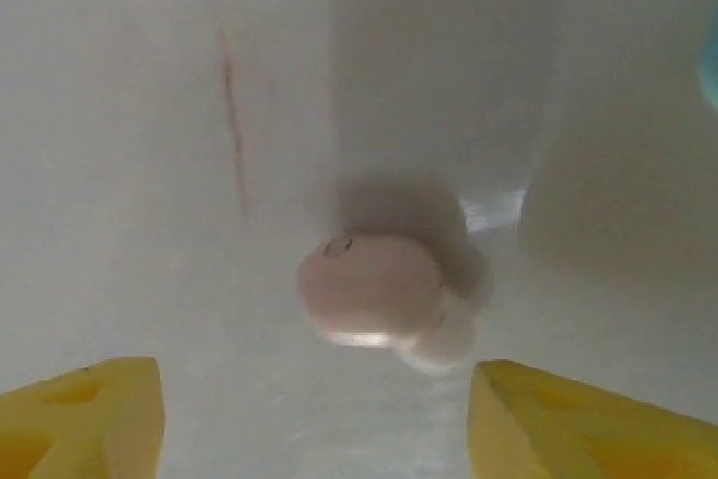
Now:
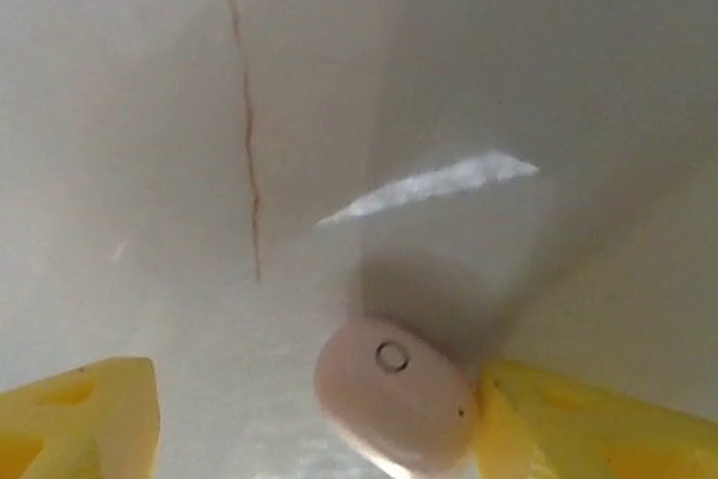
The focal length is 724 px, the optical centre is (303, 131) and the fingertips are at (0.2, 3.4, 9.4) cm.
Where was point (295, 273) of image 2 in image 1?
[275, 199]
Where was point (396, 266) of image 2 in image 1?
[362, 178]
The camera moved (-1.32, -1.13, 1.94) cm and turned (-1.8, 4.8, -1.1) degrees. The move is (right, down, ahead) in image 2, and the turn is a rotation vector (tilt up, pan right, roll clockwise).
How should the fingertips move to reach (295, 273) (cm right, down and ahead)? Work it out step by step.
In image 1: (275, 199)
Lens distortion: small
Without the rotation = (275, 199) rotated by (1.8, -4.8, 1.1) degrees = (213, 175)
Disparity in y = 175 - 273 = -98 px
Pixels from centre = 175 - 131 = 44 px
Depth = (focal length · move down - pixels from centre · move ahead) / disparity = (724 · (-1.13) - 44 · 1.94) / (-98) = (-818.12 - 85.36) / (-98) = -903.48 / (-98) = 9.2 cm
Right of the camera = (x - centre x) · depth / focal length = (295 - 303) · 9.2 / 724 = -0.1 cm
Down from the camera = (y - centre y) · depth / focal length = (273 - 131) · 9.2 / 724 = 1.8 cm
From the fingertips = (right, down, depth) - fingertips = (-0.1, 1.8, 9.2) - (0.2, 3.4, 9.4) = (-0.3, -1.6, -0.2) cm
Between the fingers? maybe
